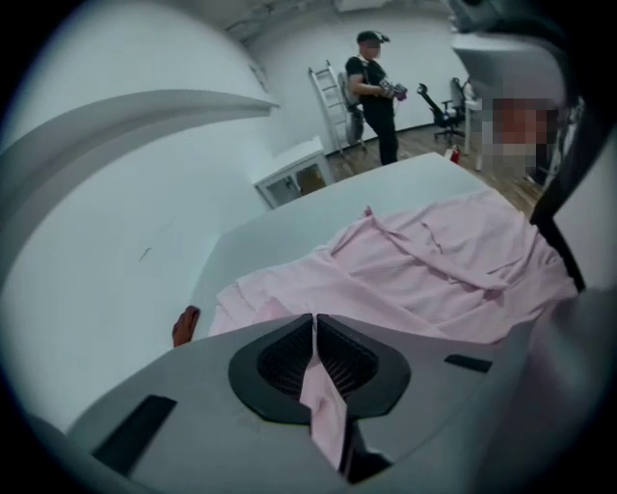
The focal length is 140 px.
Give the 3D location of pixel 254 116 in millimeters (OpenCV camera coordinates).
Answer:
(-689, -1585, 1360)

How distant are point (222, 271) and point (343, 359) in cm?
50.6

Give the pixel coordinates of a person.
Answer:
(377, 91)

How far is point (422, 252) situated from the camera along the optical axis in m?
0.217

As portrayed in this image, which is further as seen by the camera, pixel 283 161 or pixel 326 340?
pixel 283 161

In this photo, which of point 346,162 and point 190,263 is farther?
point 346,162

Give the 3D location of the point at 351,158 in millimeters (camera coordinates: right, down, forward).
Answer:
(795, -1740, 2593)

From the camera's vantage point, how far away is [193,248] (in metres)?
0.514

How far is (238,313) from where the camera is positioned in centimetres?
30.8

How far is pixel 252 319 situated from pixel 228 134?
128.6cm

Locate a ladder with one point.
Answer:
(328, 101)

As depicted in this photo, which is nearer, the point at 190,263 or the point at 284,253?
the point at 284,253

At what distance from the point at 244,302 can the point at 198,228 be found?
0.472 m

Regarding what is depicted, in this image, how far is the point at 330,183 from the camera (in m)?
1.069

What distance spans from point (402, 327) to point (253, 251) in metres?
0.436

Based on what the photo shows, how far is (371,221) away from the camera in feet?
0.970

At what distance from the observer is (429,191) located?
30.4 centimetres

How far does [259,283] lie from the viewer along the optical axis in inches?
13.46

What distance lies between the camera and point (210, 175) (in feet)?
2.209
